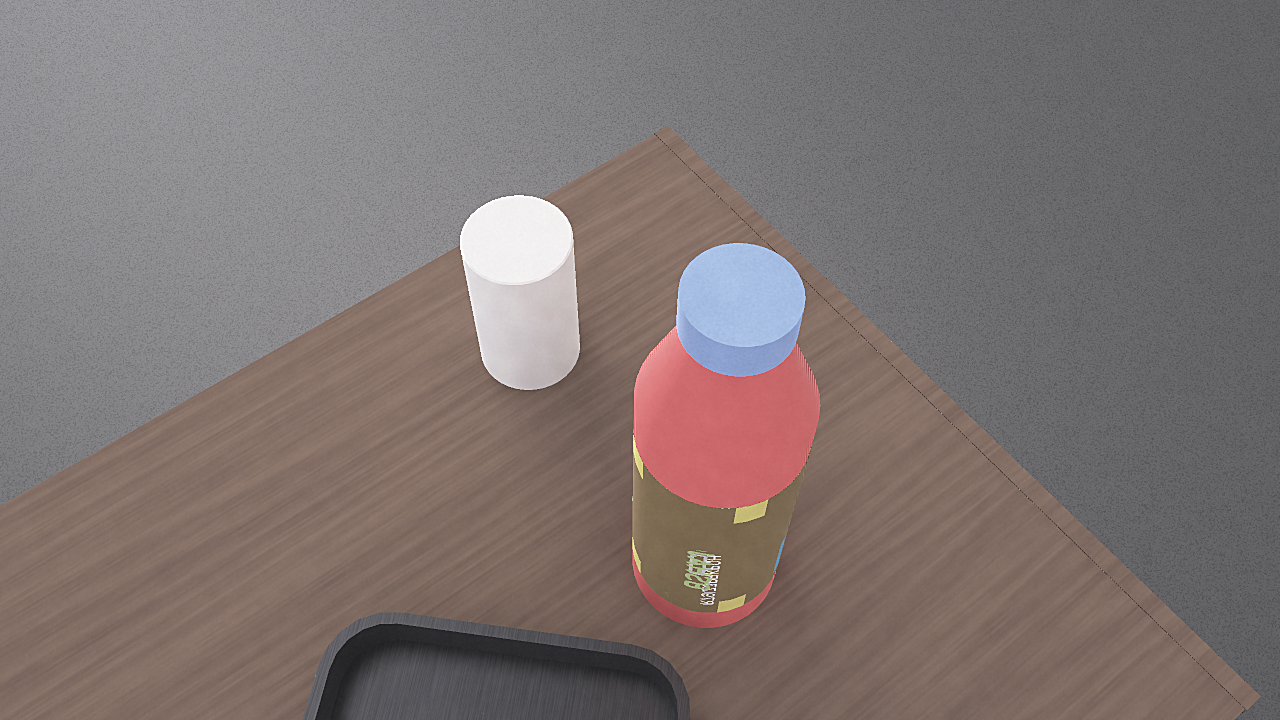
Query: Give me the range from the camera to the cylinder located at (522, 290).
Result: about 39.5cm
Query: Give me the range from the camera to point (1188, 550).
Result: about 121.6cm
Query: Give me the range from the camera to point (856, 222).
Result: about 144.1cm
